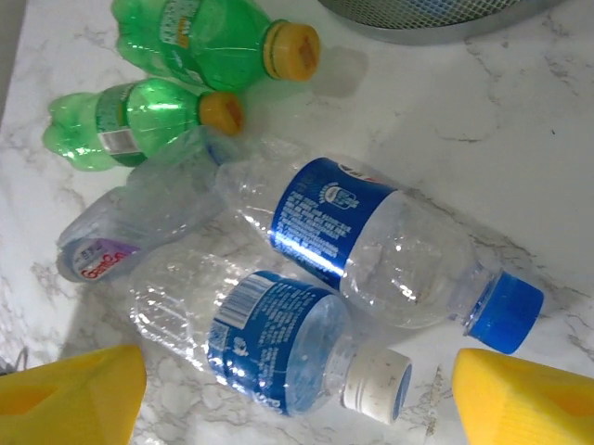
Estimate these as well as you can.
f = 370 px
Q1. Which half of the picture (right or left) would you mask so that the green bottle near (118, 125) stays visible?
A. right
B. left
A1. A.

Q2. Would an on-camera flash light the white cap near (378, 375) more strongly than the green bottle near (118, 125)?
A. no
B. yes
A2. B.

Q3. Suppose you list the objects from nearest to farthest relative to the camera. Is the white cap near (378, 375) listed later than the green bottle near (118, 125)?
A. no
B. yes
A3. A.

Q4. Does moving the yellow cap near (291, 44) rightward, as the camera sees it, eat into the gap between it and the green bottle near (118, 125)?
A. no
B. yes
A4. A.

